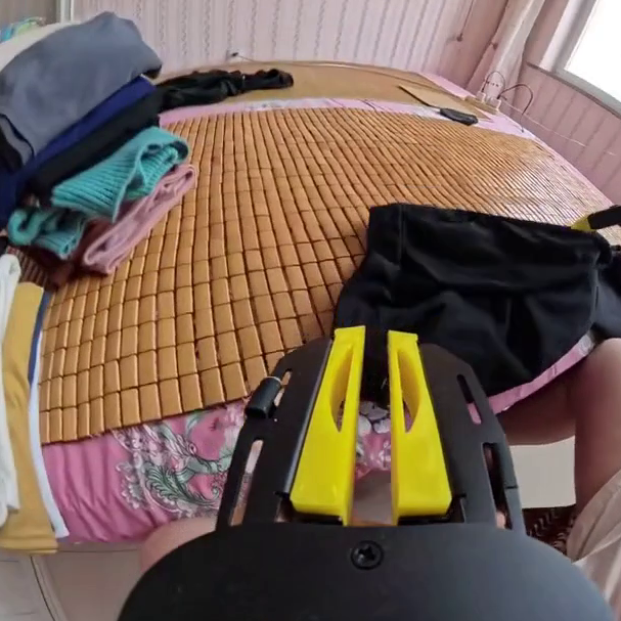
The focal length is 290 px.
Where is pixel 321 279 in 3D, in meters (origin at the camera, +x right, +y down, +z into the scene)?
(0.015, -0.043, 0.404)

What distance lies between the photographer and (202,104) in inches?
34.84

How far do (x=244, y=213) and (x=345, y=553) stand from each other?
50.4 cm

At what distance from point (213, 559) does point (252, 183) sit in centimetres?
58.6

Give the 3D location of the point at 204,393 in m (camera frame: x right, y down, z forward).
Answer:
(-0.120, 0.088, 0.306)

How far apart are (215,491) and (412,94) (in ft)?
5.25

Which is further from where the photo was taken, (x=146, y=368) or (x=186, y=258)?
(x=186, y=258)

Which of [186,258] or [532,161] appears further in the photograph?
[532,161]

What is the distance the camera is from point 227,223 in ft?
1.53

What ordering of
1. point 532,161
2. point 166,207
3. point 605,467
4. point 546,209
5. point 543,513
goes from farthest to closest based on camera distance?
point 532,161
point 546,209
point 166,207
point 543,513
point 605,467

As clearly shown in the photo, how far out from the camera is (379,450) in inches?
11.47

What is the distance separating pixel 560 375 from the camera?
389 millimetres

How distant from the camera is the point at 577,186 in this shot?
0.77m

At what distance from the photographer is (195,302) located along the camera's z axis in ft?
1.23

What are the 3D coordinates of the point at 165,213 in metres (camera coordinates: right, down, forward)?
(-0.268, -0.173, 0.485)

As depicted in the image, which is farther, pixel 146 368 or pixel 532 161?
pixel 532 161

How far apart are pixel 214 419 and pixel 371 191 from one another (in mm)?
492

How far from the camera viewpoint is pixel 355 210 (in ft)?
1.65

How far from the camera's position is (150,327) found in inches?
13.80

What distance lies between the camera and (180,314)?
0.37 meters

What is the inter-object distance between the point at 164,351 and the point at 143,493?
16.3cm

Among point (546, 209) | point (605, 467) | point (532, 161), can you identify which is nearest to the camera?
point (605, 467)

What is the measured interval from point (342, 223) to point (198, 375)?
32.4 cm
